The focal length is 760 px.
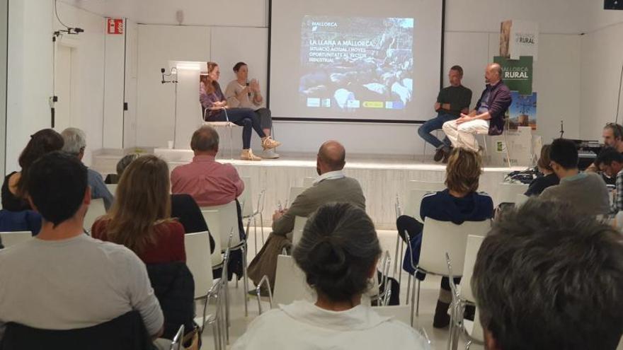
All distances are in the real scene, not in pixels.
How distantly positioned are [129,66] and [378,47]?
3885 mm

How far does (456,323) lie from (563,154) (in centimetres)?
219

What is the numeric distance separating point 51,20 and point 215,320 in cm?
628

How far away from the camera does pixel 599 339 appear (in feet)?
3.18

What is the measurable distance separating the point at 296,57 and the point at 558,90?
4239mm

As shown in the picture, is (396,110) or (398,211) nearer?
(398,211)

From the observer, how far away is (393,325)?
6.23 feet

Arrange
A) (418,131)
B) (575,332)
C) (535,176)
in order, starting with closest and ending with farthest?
(575,332) → (535,176) → (418,131)

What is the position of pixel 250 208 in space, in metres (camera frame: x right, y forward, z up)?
(-0.54, 6.75, -0.30)

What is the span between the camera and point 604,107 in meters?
11.1

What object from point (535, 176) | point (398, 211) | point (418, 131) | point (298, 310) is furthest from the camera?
point (418, 131)

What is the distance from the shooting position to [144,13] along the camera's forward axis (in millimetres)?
12047

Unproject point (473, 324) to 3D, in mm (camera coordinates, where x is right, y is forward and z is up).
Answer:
(707, 3309, -653)

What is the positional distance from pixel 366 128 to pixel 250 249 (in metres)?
4.67

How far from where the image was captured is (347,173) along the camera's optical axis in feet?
30.0

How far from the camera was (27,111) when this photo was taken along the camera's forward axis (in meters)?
8.35

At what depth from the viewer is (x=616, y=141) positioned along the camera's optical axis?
24.1ft

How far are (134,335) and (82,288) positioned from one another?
219mm

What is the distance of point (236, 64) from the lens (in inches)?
455

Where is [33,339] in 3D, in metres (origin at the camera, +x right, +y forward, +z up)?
(-0.81, 2.23, -0.48)

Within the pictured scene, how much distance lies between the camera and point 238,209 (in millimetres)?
5473

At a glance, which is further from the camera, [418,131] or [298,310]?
[418,131]

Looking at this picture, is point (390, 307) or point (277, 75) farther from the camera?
point (277, 75)
